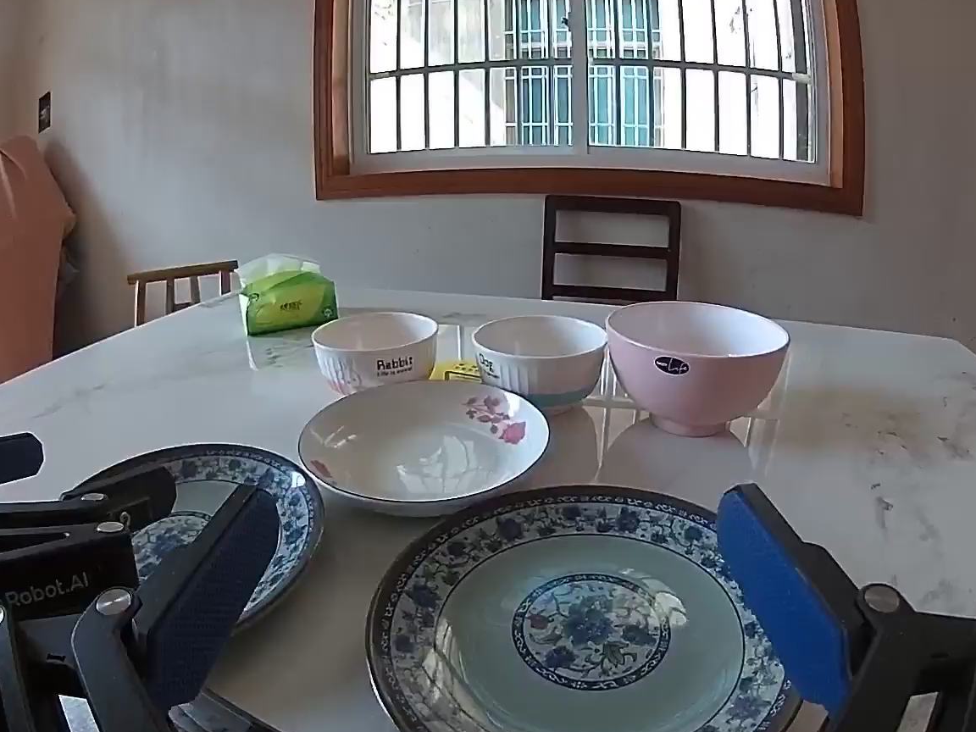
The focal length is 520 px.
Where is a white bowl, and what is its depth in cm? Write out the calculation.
Location: (549, 359)
Endpoints: (475, 349), (600, 373)
Span in the image = √((600 - 475)² + (373 - 349)²) = 127 px
Physical span ≈ 9.6 cm
Depth = focal length · physical span / span in the image = 520 · 9.6 / 127 = 39.3 cm
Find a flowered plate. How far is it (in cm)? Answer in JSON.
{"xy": [568, 650], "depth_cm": 19.2}
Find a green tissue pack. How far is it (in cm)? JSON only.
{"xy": [285, 294], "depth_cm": 63.7}
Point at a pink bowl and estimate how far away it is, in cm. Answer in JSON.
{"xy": [700, 367], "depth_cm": 31.3}
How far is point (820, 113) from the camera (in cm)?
111.8
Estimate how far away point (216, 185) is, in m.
1.499
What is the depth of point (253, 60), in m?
1.343
